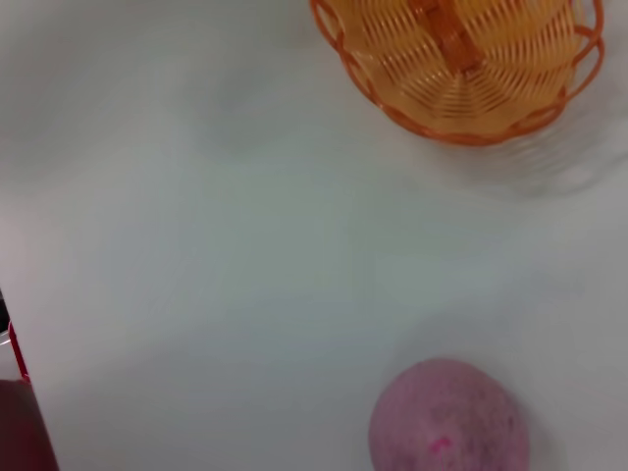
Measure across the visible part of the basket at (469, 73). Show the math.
True size: about 12.7 cm
Edge pixels: (348, 72), (597, 72)
Size in pixels = 597 - 348 = 249 px
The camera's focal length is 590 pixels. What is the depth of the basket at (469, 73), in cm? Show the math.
Distance from the camera = focal length * true size / size in pixels = 590 * 12.7 / 249 = 30.1 cm
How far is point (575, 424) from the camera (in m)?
0.27
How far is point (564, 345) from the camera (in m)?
0.28
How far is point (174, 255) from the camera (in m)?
0.31
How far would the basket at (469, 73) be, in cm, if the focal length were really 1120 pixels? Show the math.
Distance from the camera = focal length * true size / size in pixels = 1120 * 12.7 / 249 = 57.1 cm
